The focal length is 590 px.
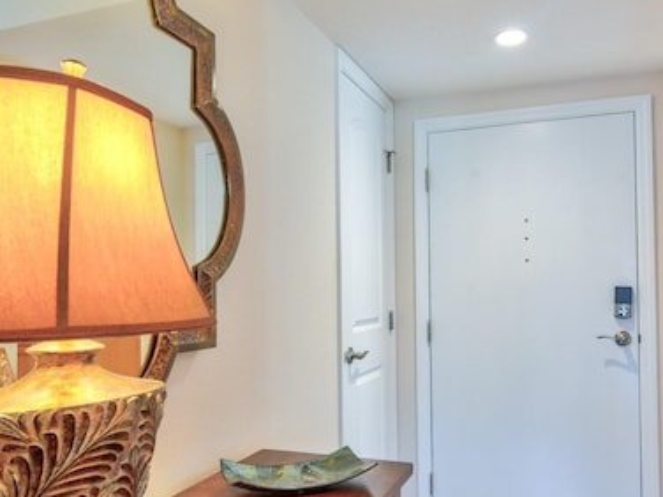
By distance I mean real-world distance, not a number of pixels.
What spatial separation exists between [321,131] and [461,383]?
139 cm

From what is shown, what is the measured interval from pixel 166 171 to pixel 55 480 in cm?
76

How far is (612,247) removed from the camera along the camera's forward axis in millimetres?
2521

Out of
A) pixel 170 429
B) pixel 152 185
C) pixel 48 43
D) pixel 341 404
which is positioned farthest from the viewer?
pixel 341 404

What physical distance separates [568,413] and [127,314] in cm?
238

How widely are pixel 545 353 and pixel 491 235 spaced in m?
0.59

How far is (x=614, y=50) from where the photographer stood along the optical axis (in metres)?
2.26

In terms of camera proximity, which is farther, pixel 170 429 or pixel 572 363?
pixel 572 363

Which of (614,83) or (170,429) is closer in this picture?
(170,429)

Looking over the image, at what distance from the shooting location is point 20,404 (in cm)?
68

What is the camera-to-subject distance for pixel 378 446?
2.60 m

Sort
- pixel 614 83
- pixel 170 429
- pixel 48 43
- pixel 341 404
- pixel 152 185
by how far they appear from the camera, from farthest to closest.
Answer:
pixel 614 83, pixel 341 404, pixel 170 429, pixel 48 43, pixel 152 185

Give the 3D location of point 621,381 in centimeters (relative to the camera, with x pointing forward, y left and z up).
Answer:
(249, -126, -58)

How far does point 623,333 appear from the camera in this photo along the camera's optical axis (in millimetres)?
2492

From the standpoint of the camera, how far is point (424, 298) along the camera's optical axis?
2.83 meters

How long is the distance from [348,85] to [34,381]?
1922 mm

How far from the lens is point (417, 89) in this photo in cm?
277

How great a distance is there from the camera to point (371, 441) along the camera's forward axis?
99.1 inches

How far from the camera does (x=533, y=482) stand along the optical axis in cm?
261

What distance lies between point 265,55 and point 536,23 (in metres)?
0.97

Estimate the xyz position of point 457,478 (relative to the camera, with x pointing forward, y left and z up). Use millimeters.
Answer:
(2740, -603, -1098)

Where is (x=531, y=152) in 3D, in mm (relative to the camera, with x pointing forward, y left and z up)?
(2675, -916, 436)

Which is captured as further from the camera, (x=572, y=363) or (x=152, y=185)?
(x=572, y=363)
